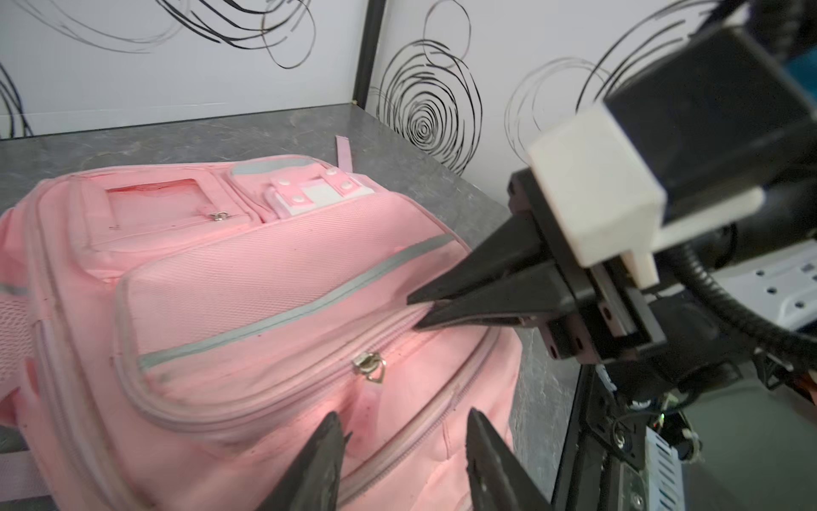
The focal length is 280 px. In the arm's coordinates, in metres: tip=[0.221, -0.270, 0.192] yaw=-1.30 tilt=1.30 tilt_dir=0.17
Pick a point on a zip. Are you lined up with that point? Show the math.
Zip: at (415, 432)
Spot straight below the gripper: (366, 467)
Gap right in the picture ≈ 0.023 m
Gap up in the picture ≈ 0.015 m
Picture right, in the arm's axes = (cos(yaw), sin(yaw)) = (cos(-1.30), sin(-1.30)) = (0.267, -0.964)
Picture up, in the arm's axes = (-sin(yaw), cos(yaw)) = (0.964, 0.267)
Move = gap right × picture right + gap up × picture up = 0.023 × (0.267, -0.964) + 0.015 × (0.964, 0.267) = (0.021, -0.018) m
Target = tip + move = (0.221, -0.270) + (0.021, -0.018) = (0.242, -0.288) m
Distance to move = √(0.021² + (-0.018)²) = 0.028 m
Lined up (within 0.02 m)? 0.028 ≥ 0.02, so no
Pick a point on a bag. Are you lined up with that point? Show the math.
Bag: at (205, 313)
Spot straight below the gripper: (366, 467)
Gap right in the picture ≈ -0.095 m
Gap up in the picture ≈ 0.065 m
Picture right, in the arm's axes = (cos(yaw), sin(yaw)) = (cos(-1.30), sin(-1.30)) = (0.267, -0.964)
Picture up, in the arm's axes = (-sin(yaw), cos(yaw)) = (0.964, 0.267)
Move = gap right × picture right + gap up × picture up = -0.095 × (0.267, -0.964) + 0.065 × (0.964, 0.267) = (0.037, 0.109) m
Target = tip + move = (0.221, -0.270) + (0.037, 0.109) = (0.258, -0.161) m
Distance to move = √(0.037² + 0.109²) = 0.115 m
Lined up (within 0.02 m)? 0.115 ≥ 0.02, so no
